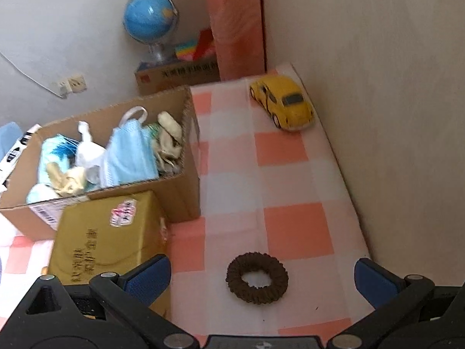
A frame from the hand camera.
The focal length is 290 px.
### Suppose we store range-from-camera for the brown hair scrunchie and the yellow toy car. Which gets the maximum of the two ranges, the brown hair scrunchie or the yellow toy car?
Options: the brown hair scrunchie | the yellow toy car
the yellow toy car

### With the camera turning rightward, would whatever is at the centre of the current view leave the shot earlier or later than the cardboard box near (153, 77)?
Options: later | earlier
later

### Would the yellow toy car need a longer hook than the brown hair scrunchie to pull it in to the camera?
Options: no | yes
yes

